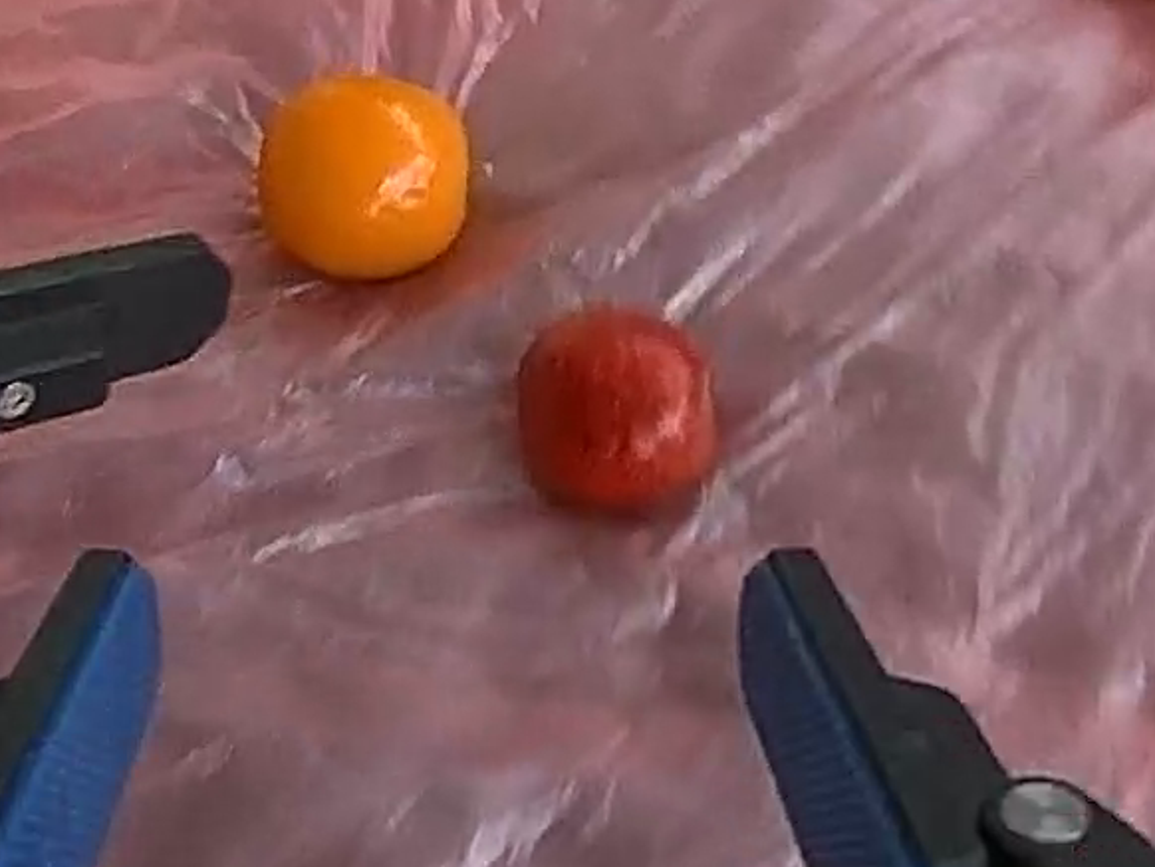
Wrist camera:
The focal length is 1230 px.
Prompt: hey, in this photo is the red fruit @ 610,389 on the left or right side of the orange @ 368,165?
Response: Right

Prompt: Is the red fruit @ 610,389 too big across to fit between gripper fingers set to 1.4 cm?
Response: Yes

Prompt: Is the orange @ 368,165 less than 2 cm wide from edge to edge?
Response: No

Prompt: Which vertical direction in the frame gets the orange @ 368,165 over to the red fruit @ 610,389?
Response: Down

